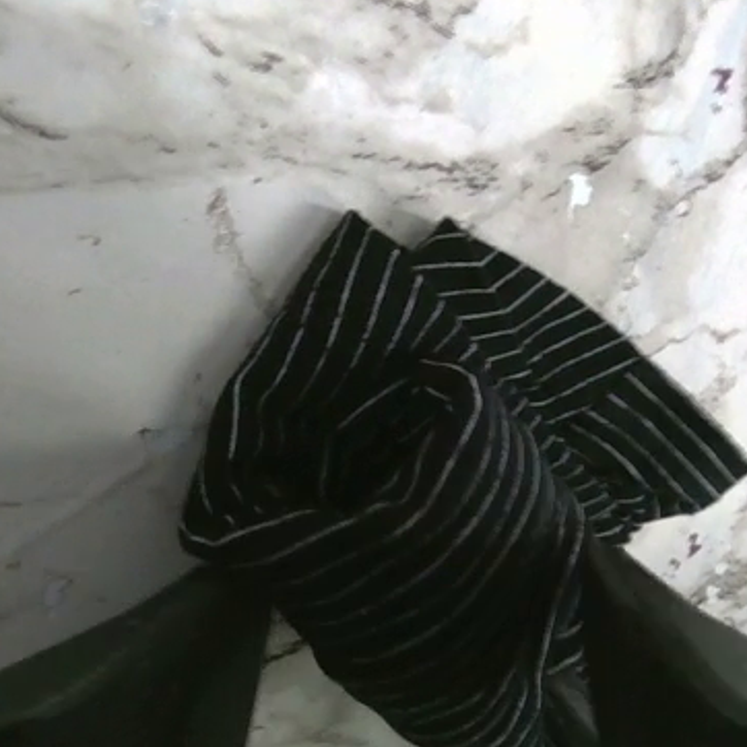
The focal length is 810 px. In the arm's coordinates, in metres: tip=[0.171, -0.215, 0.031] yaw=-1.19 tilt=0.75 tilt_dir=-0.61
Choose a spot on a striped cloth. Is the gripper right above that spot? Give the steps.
Striped cloth: at (426, 430)
Where the gripper would land: (422, 564)
Gap right in the image ≈ -0.001 m
Gap up in the image ≈ 0.028 m
Image right, in the arm's axes = (cos(yaw), sin(yaw)) = (cos(-1.19), sin(-1.19)) = (0.372, -0.928)
Image up, in the arm's axes = (-sin(yaw), cos(yaw)) = (0.928, 0.372)
Move = gap right · image right + gap up · image up = -0.001 · (0.372, -0.928) + 0.028 · (0.928, 0.372) = (0.026, 0.011) m
Target = tip + move = (0.171, -0.215) + (0.026, 0.011) = (0.197, -0.204) m
Distance to move = √(0.026² + 0.011²) = 0.028 m
Lined up (within 0.02 m)? 0.028 ≥ 0.02, so no
